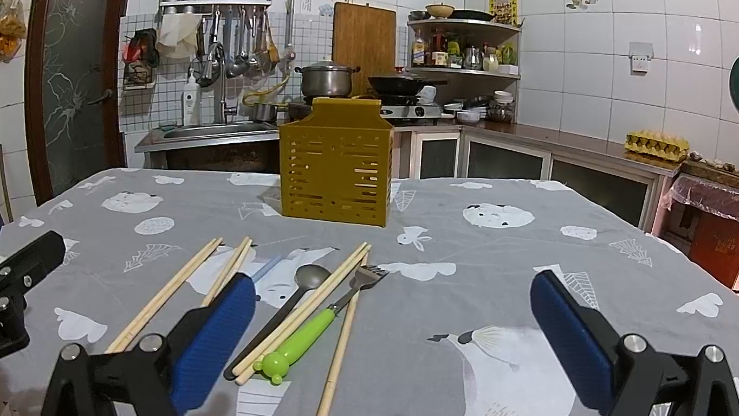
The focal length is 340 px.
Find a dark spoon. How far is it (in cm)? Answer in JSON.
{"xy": [287, 305], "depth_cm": 26.6}
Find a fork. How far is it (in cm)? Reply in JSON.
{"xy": [317, 324], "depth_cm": 23.4}
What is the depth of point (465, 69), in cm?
194.6
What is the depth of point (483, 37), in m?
2.065
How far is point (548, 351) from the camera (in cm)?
21.2
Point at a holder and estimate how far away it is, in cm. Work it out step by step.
Location: (336, 166)
Edge pixels: (279, 156), (391, 164)
Size in pixels = sqrt((391 - 279)^2 + (164 - 156)^2) = 112 px
Physical size: about 15.6 cm
Depth = focal length * physical size / size in pixels = 340 * 15.6 / 112 = 47.4 cm
